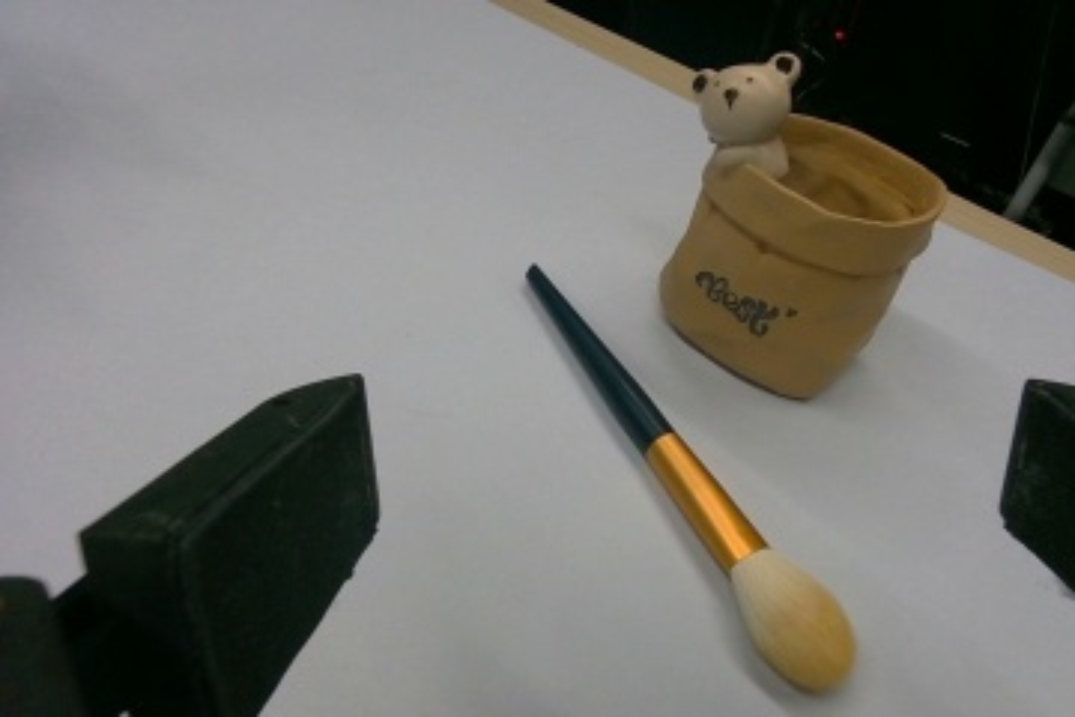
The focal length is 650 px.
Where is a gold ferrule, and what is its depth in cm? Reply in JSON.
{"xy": [733, 539], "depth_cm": 17.9}
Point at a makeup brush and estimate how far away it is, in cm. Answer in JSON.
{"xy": [789, 607], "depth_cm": 16.1}
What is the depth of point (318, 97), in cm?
36.9
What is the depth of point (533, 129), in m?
0.378
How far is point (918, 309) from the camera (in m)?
0.296
